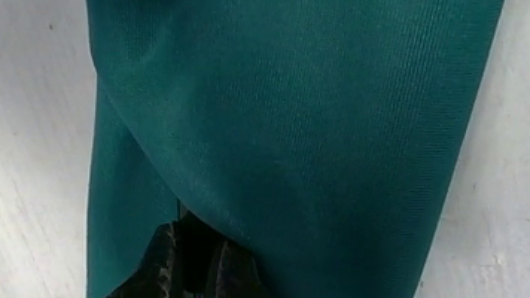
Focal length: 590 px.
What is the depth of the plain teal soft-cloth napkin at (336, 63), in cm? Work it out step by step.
True size: about 8.6 cm
Endpoints: (90, 28), (479, 84)
Size in pixels = sqrt((479 - 90)^2 + (84 - 28)^2) = 393 px
Distance from the camera = focal length * true size / size in pixels = 590 * 8.6 / 393 = 12.9 cm
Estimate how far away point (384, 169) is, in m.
0.12
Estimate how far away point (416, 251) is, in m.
0.13
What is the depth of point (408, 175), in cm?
12.5
